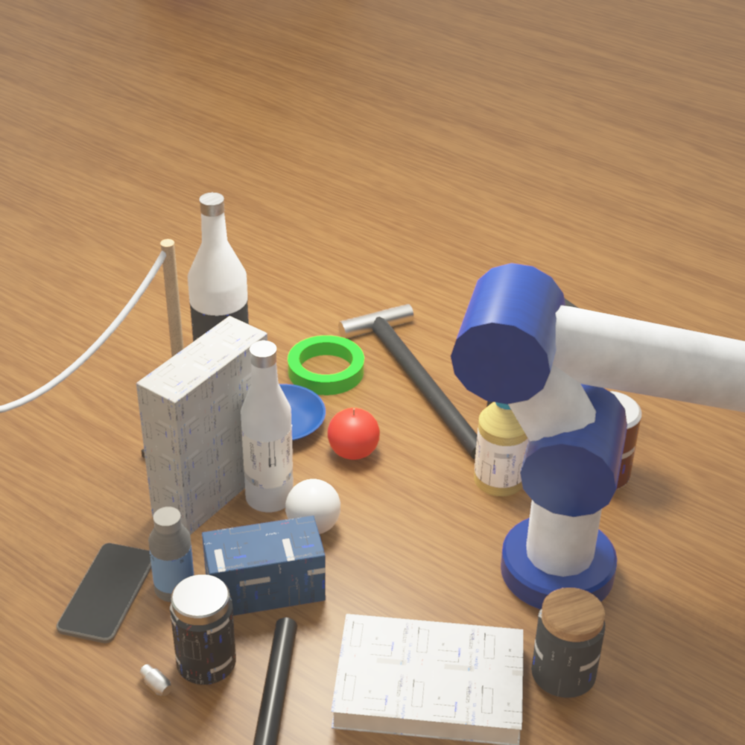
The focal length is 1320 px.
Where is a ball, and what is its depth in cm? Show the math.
Location: (314, 503)
Edge pixels: (290, 492), (338, 516)
Span in pixels = √((338 - 290)² + (516 - 492)²) = 54 px
Actual span ≈ 6.4 cm
Depth = focal length × actual span / span in pixels = 1320 × 6.4 / 54 = 156.4 cm
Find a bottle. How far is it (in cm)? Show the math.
Location: (169, 552)
Edge pixels: (150, 556), (191, 551)
Span in pixels = √((191 - 150)² + (556 - 551)²) = 41 px
Actual span ≈ 4.5 cm
Depth = focal length × actual span / span in pixels = 1320 × 4.5 / 41 = 144.9 cm
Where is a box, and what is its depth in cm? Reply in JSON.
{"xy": [197, 422], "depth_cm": 152.6}
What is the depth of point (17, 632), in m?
1.48
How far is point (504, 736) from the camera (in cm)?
136.5
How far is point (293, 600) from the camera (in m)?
1.51
